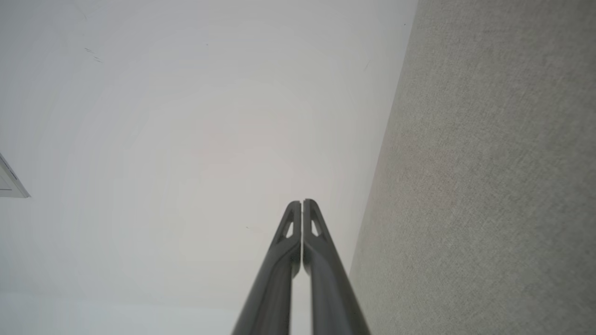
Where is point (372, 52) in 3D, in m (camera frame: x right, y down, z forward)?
(0.160, -0.238, 0.480)

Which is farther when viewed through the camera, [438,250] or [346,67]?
[346,67]

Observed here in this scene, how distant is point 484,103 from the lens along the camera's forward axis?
170mm

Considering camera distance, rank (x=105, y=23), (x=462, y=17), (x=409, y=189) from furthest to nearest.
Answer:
(x=105, y=23)
(x=409, y=189)
(x=462, y=17)

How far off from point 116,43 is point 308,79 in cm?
39.1

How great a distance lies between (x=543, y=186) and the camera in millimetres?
126

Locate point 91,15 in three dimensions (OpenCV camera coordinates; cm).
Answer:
(-39.8, -29.1, 41.9)

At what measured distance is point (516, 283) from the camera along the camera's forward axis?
5.48 inches

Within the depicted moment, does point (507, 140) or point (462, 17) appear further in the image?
point (462, 17)

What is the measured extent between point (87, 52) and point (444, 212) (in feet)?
2.180

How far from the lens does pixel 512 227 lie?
5.64 inches

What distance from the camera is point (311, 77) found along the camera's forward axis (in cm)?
49.1

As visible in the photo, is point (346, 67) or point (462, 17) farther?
point (346, 67)

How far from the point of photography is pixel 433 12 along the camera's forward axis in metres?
0.254

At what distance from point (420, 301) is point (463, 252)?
0.100m

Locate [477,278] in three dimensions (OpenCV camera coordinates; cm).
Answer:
(13.9, 8.7, 17.1)

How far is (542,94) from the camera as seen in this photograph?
12.7cm

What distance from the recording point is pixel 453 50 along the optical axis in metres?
0.212

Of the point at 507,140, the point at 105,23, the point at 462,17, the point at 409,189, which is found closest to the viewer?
the point at 507,140

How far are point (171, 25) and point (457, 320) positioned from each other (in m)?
0.611

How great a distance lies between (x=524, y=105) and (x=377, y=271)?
32.6 cm

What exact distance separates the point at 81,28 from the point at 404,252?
69.1 cm

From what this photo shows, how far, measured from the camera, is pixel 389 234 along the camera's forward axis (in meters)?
0.342
